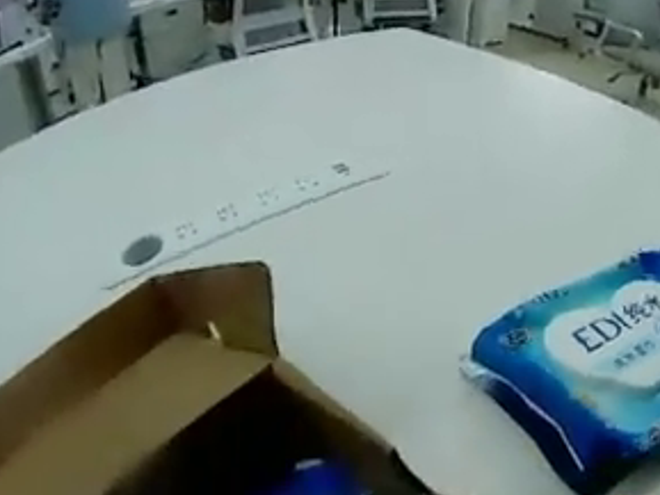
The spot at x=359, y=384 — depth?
27.7cm
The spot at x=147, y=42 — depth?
251.2cm
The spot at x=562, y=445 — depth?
20.0cm
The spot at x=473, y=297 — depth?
32.3cm
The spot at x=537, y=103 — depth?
61.7cm
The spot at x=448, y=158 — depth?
49.1cm
